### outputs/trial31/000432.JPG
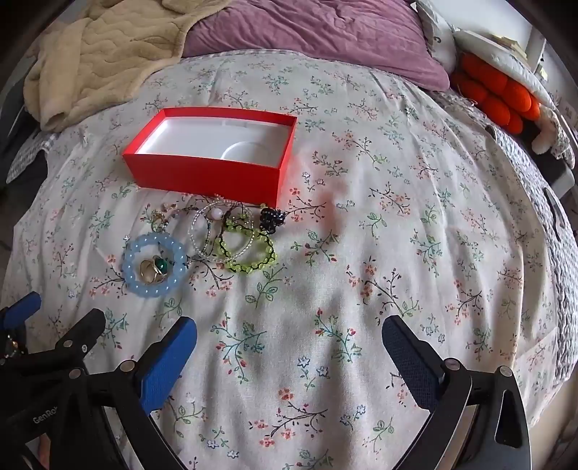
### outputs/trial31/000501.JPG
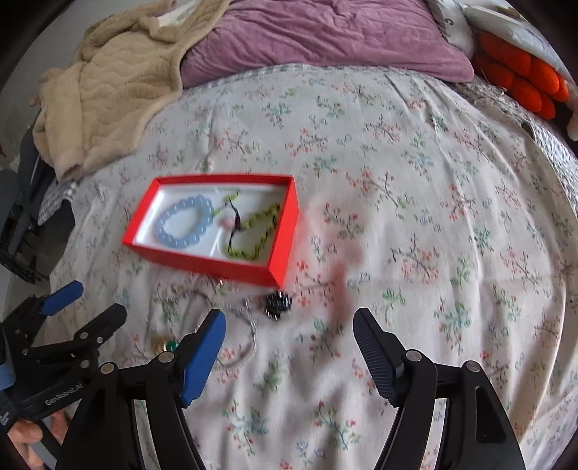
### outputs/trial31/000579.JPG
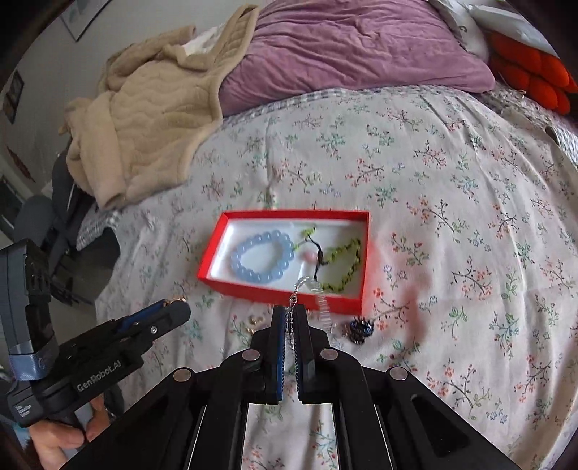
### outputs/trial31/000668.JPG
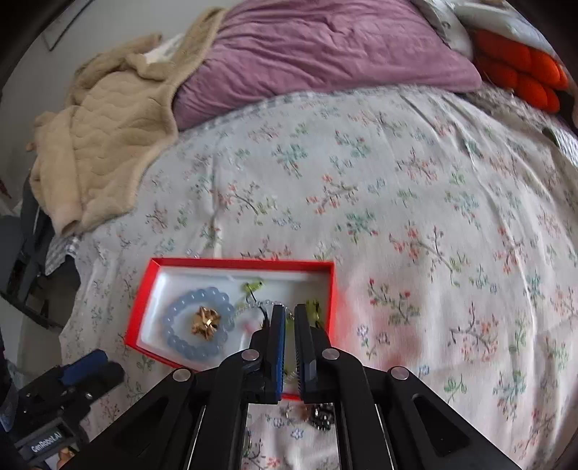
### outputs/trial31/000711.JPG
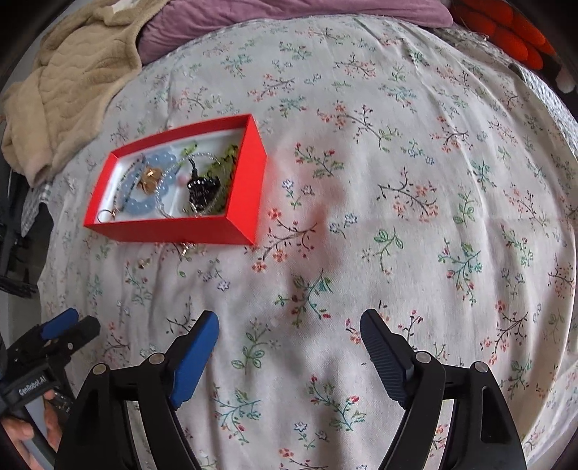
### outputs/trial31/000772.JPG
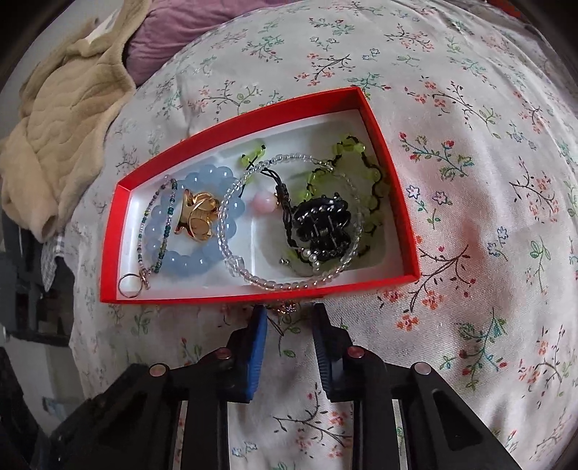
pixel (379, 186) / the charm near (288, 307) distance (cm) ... 8.1
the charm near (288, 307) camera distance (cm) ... 12.5
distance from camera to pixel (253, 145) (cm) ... 11.2
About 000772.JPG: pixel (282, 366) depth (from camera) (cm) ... 11.7
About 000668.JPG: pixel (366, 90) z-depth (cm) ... 34.4
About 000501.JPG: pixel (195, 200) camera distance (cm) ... 22.3
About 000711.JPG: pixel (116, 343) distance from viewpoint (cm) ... 17.2
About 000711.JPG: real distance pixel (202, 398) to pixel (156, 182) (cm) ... 18.9
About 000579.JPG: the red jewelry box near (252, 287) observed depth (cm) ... 21.6
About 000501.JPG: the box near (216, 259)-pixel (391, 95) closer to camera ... box near (216, 259)
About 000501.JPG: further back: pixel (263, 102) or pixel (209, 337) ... pixel (263, 102)
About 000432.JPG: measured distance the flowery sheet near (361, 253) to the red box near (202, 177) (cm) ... 17.2
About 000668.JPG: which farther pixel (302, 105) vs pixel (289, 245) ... pixel (302, 105)
